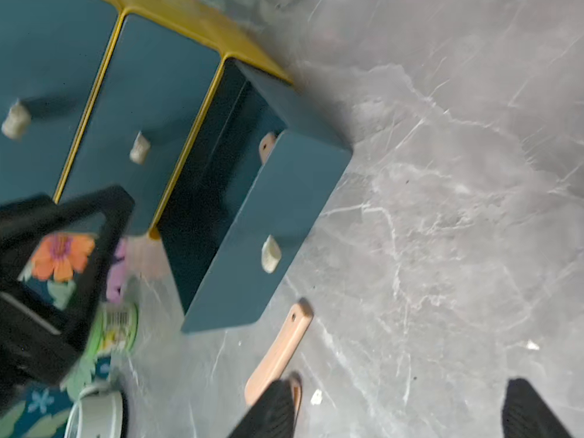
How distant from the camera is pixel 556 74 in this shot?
18.9 centimetres

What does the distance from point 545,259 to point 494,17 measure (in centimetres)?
14.9

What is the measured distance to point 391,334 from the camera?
0.26 m

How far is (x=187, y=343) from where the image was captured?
50.3 cm

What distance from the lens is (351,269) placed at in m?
0.30

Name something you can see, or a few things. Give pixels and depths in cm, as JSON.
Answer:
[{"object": "white can", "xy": [94, 430], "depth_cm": 58.3}]

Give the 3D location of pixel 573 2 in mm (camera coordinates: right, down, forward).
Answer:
(158, -114, 184)

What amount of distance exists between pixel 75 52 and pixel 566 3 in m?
0.32

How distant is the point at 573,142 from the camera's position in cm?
17.9

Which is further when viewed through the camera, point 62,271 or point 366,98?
point 62,271

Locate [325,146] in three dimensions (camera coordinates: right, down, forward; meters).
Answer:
(0.028, -0.052, 0.301)

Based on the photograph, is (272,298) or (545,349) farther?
(272,298)

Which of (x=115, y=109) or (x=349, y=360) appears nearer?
(x=349, y=360)

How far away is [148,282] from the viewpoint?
62.7 cm

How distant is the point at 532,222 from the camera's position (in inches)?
7.62

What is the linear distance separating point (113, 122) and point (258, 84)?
0.370 ft

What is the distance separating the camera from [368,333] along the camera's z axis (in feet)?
0.92

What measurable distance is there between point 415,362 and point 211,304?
17.5cm
